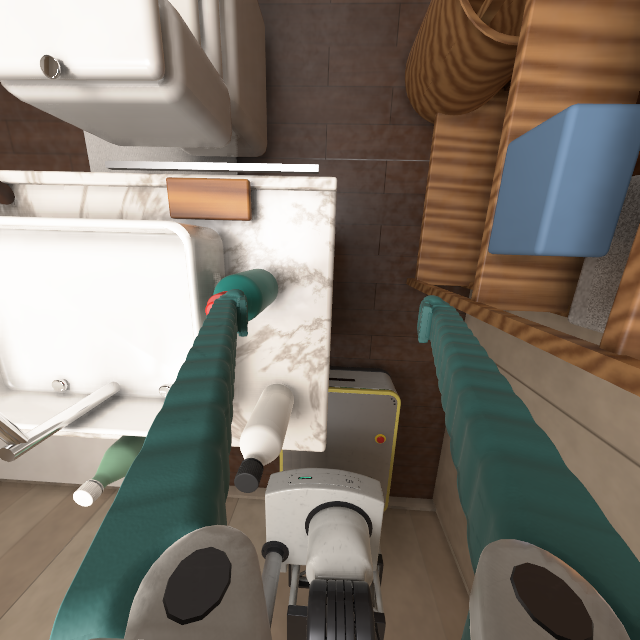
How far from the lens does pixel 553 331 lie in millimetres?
434

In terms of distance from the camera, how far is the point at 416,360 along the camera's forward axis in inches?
52.77

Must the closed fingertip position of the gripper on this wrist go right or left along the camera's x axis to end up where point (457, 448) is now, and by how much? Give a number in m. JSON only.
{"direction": "right", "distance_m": 0.040}

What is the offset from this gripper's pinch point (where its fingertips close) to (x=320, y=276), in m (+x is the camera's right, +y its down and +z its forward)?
(-0.014, -0.067, 0.157)

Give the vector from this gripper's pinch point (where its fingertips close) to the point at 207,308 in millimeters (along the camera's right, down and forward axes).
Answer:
(-138, -4, -14)

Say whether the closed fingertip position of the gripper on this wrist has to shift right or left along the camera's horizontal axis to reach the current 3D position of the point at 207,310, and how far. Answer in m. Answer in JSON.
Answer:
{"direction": "left", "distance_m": 0.138}

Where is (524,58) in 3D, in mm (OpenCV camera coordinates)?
(422, -539, 541)

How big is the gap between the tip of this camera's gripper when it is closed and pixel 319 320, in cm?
17.8

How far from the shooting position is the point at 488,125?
3.264 feet

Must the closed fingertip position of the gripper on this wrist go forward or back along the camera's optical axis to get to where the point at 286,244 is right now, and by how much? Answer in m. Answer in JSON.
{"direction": "forward", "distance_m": 0.145}

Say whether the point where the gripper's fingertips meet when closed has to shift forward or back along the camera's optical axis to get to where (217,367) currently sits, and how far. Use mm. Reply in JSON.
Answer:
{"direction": "back", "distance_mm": 182}

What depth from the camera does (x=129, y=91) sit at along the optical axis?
1.586ft

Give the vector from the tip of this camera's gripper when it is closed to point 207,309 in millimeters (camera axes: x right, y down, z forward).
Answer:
(-138, -3, -14)

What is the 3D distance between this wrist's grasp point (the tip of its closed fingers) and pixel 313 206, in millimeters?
220

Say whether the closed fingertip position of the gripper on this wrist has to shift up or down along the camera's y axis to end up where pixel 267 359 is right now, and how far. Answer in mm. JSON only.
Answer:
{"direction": "down", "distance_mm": 85}

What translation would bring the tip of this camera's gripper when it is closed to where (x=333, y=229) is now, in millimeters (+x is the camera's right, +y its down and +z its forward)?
(8, -143, 138)

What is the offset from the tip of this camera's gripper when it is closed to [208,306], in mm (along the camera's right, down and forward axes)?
(-137, -6, -15)
